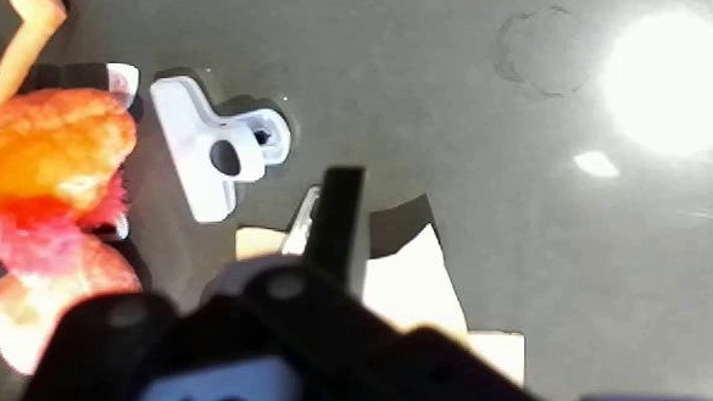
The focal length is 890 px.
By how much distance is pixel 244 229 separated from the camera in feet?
1.809

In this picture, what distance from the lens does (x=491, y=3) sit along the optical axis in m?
0.475

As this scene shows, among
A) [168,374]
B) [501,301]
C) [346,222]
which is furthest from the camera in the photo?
[501,301]

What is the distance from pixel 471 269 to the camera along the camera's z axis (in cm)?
53.1

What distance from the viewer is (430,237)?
52.5cm

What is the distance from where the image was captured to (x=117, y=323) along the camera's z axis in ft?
0.354

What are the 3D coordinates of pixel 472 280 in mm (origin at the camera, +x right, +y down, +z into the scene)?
(69, 47, 533)

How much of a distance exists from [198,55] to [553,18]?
0.206 m

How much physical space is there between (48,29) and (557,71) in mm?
286

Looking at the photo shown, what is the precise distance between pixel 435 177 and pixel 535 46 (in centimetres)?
9.6

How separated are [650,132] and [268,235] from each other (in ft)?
0.762

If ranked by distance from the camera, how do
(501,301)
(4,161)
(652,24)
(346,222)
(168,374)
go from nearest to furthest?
(168,374), (346,222), (652,24), (4,161), (501,301)

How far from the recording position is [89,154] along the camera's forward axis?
0.500 m

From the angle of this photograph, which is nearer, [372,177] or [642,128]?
[642,128]

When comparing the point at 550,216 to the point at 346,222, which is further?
the point at 550,216

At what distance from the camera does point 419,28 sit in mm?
489

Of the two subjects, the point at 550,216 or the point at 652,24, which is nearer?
the point at 652,24

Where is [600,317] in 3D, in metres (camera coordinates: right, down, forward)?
(0.144, 0.069, 0.522)

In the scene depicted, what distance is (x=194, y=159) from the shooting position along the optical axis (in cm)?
51.8

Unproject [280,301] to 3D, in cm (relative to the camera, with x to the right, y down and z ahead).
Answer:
(-0.9, 1.2, 11.4)

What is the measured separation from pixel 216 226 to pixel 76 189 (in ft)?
0.287

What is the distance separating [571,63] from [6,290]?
34.0 centimetres

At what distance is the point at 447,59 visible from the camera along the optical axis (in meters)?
0.491
